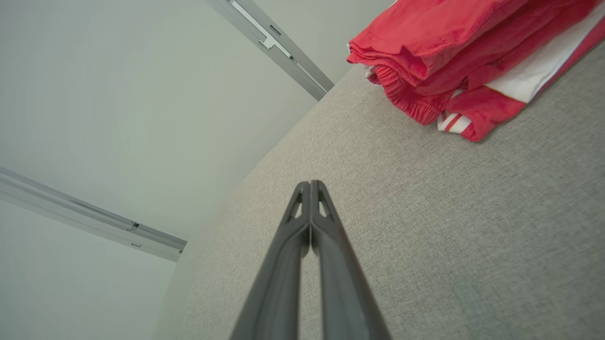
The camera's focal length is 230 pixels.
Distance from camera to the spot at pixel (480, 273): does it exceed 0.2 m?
no
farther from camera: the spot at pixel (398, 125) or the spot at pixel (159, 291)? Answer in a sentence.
The spot at pixel (159, 291) is further away.
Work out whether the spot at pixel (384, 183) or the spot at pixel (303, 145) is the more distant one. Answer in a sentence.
The spot at pixel (303, 145) is farther.
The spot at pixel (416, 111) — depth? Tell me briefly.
Close to 0.196 m.
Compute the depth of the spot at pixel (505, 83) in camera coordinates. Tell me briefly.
0.164 m, roughly.
